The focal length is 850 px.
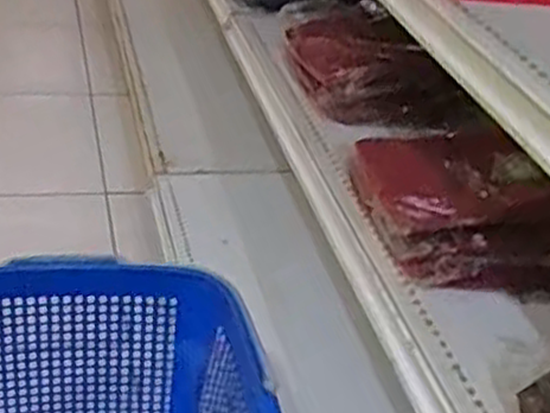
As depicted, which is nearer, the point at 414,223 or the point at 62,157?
the point at 414,223

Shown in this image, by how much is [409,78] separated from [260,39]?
324 millimetres

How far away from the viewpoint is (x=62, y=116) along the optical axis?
2.035 meters

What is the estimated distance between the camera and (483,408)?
64.0cm

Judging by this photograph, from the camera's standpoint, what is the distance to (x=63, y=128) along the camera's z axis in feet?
6.716

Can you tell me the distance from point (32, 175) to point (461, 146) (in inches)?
57.77

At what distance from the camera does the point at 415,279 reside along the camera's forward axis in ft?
2.418

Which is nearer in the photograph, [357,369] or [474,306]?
[474,306]

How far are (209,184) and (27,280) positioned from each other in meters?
0.653

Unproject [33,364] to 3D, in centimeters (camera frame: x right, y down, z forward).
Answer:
(-21.6, 14.1, 74.6)

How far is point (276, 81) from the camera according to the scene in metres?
1.143

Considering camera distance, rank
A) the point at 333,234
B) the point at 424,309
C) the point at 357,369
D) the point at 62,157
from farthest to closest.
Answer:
1. the point at 62,157
2. the point at 357,369
3. the point at 333,234
4. the point at 424,309

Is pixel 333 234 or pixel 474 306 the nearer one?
pixel 474 306

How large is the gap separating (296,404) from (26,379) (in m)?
0.324

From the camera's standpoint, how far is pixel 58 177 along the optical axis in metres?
2.093

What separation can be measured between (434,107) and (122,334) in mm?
450

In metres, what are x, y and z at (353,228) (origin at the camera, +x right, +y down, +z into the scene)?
(0.074, 0.020, 0.813)

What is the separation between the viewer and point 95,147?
2.084 m

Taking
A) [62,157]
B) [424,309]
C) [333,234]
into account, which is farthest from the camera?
[62,157]

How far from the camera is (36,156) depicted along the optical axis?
6.722 ft

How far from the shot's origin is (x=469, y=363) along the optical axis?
678 millimetres

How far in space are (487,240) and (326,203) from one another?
19.5 centimetres

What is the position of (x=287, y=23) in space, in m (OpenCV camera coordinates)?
(0.015, -0.240, 1.103)
